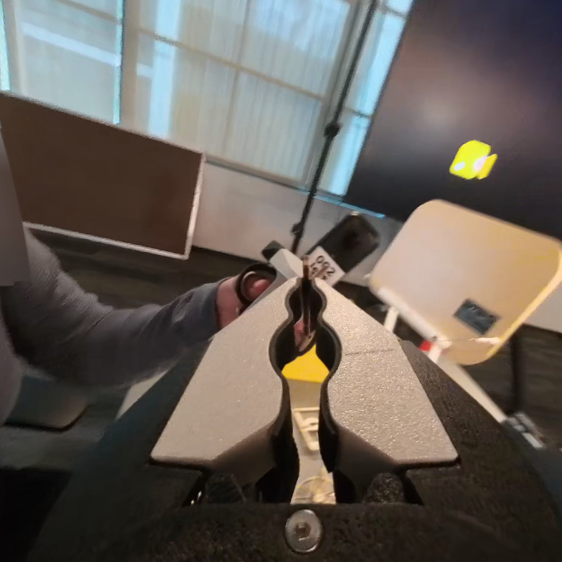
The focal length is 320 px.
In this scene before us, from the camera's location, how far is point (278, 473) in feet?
1.240

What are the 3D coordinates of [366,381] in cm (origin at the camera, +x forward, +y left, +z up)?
(7.8, -2.2, -2.6)

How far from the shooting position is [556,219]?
1511mm

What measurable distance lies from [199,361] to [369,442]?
0.050 metres

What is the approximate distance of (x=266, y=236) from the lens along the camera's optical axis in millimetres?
2980

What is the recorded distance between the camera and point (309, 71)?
2590 mm

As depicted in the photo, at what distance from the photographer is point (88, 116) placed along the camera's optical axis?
254.7cm

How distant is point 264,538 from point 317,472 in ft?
1.459

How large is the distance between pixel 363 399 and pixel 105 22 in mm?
3188

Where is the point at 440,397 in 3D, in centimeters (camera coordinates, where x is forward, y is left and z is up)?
(7.2, -3.9, -2.9)

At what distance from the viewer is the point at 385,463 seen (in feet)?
0.194

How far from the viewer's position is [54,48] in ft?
8.211

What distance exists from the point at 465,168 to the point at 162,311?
1.528m

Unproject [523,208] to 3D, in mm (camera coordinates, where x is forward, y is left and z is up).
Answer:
(1495, -1184, 340)

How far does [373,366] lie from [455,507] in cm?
3.7

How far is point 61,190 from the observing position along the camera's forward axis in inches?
102.19

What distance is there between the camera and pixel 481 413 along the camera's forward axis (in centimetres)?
6.7
